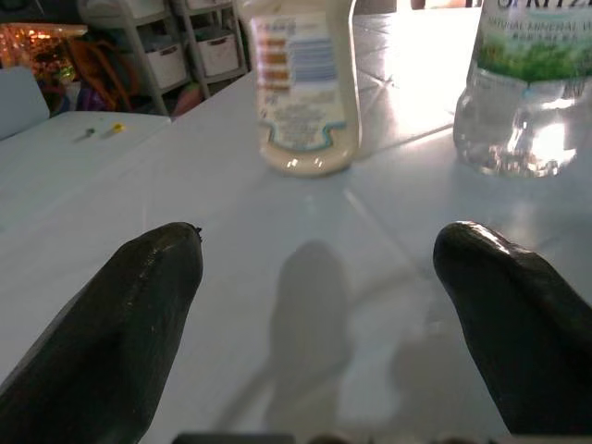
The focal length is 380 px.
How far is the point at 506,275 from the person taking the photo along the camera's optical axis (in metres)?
0.07

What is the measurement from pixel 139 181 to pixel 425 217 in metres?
0.18

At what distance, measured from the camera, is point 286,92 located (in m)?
0.20

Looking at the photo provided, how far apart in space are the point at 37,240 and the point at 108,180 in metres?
0.07

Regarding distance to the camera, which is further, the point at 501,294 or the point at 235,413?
the point at 235,413

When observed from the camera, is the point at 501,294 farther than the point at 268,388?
No

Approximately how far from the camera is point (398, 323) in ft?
0.46

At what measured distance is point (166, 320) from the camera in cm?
7.4

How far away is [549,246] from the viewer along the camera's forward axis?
16.2 centimetres

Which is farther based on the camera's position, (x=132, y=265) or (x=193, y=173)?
(x=193, y=173)

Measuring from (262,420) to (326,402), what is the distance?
2.1 cm

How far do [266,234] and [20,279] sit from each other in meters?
0.12

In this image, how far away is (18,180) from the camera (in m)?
0.86

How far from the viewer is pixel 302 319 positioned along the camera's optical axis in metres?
0.14

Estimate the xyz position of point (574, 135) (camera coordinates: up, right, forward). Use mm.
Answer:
(44, 140, 191)

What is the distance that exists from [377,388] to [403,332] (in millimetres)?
24

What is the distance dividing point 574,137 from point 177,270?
208mm

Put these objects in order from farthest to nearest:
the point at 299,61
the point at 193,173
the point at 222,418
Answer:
the point at 193,173
the point at 299,61
the point at 222,418

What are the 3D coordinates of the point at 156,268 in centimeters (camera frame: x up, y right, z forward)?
(-0.9, -2.8, 7.3)

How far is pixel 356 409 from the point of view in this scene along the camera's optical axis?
4.58 inches

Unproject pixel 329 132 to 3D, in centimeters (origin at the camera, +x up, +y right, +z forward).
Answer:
(5.0, 1.7, 21.1)

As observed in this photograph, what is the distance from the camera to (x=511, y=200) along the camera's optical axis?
192mm

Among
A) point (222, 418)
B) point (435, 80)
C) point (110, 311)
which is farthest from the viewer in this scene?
point (435, 80)
